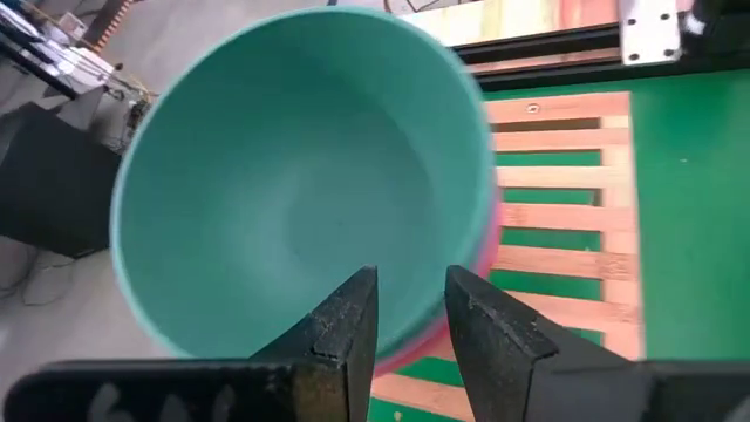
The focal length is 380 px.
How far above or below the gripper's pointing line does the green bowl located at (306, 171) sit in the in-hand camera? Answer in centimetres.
up 1.1 cm
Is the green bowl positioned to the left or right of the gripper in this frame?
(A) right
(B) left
B
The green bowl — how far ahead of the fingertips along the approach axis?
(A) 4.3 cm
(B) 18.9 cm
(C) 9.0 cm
C
